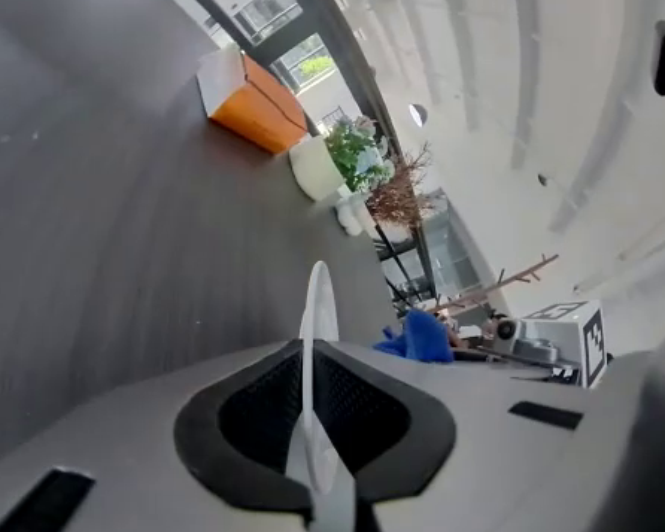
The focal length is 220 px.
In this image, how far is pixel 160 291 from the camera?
109 millimetres

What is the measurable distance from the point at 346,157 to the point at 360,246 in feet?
1.23

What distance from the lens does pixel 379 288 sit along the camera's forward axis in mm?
745

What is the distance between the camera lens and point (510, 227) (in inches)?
150.09

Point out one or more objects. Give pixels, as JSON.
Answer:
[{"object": "plate", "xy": [315, 325]}]

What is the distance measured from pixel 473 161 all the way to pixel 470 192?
28.13 inches

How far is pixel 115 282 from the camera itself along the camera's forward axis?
0.09 metres

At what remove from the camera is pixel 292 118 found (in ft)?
0.93

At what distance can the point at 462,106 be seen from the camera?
3865 millimetres

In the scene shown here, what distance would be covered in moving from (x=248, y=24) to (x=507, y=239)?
5025 millimetres

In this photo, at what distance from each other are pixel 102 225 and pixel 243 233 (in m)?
0.13

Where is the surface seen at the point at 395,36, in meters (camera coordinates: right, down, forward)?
(1.683, -5.210, 3.626)

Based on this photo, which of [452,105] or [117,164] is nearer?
[117,164]

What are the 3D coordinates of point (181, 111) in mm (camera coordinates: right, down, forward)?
(-151, -154, 163)

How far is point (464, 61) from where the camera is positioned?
2.88 meters

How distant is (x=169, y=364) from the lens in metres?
0.10

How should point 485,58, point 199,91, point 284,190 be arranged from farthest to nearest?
point 485,58
point 284,190
point 199,91

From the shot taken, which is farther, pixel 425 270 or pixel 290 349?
pixel 425 270
